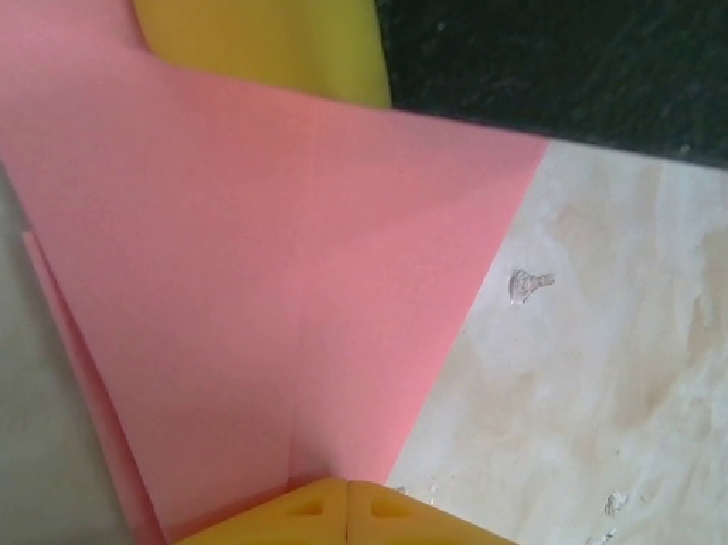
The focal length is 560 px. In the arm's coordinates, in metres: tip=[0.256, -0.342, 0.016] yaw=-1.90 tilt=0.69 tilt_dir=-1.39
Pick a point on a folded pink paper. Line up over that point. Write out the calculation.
Folded pink paper: at (283, 288)
Where the gripper would land: (339, 503)
Error right in the picture: about -0.010 m
Error up in the picture: about 0.038 m
Picture right, in the arm's axes = (cos(yaw), sin(yaw)) = (cos(-1.90), sin(-1.90)) = (-0.323, -0.946)
Picture up, in the arm's axes = (-sin(yaw), cos(yaw)) = (0.946, -0.323)
Move = error right * picture right + error up * picture up = -0.010 * (-0.323, -0.946) + 0.038 * (0.946, -0.323) = (0.039, -0.003) m
New position = tip + move = (0.256, -0.342) + (0.039, -0.003) = (0.295, -0.345) m
Distance to move = sqrt(0.039^2 + (-0.003)^2) = 0.039 m
Lined up to begin with (within 0.02 m)? 0.039 >= 0.02, so no
